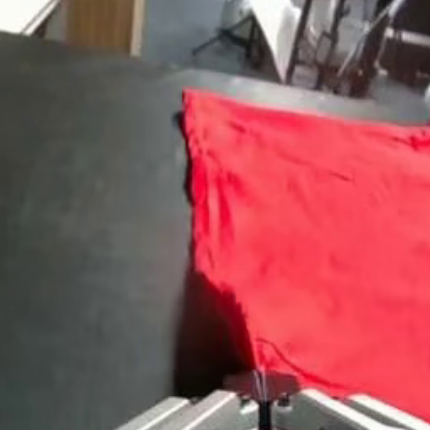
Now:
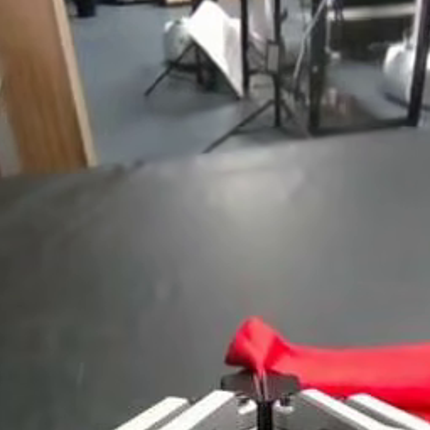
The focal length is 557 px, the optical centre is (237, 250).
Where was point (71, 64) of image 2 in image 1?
out of view
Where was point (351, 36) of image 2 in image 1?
[403, 58]
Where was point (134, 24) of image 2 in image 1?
out of view
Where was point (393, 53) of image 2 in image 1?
out of view
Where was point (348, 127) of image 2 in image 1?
hidden
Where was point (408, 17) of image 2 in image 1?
out of view
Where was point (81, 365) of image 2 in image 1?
[99, 183]
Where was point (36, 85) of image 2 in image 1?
out of view
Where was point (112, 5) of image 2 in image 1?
out of view
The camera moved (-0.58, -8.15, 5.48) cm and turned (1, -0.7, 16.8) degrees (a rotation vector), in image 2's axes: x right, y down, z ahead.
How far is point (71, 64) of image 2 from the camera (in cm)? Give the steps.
Same point in image 1: out of view, so can't triangulate
Estimated depth ≈ 92.6 cm
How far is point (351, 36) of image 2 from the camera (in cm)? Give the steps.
Same point in image 1: (403, 58)
Lens distortion: small
Corrected for the turn = (403, 58) rotated by (-1, 0.7, -16.8) degrees = (348, 28)
Parallax in y = 28 - 36 = -8 px, too small to triangulate
Estimated depth ≈ 377.9 cm
